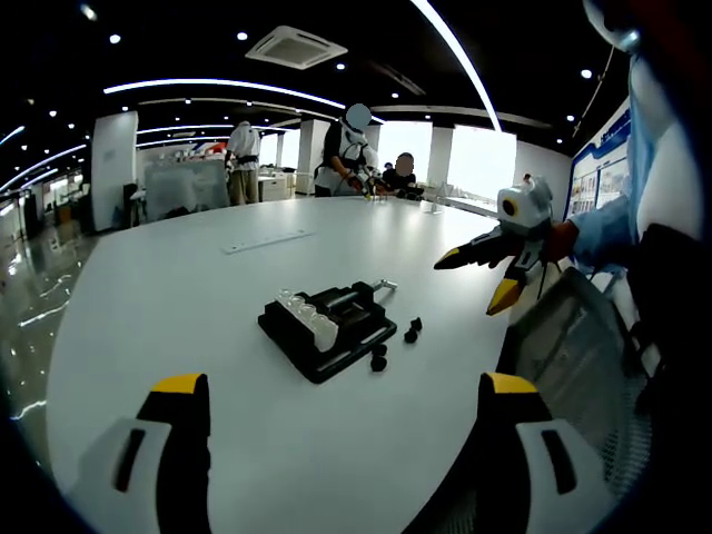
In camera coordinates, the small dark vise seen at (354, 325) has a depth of 28 cm.
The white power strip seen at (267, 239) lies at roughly 62 cm from the camera.
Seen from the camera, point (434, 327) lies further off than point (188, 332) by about 7 cm.
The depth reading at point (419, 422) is 19 cm.
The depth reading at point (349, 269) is 50 cm.
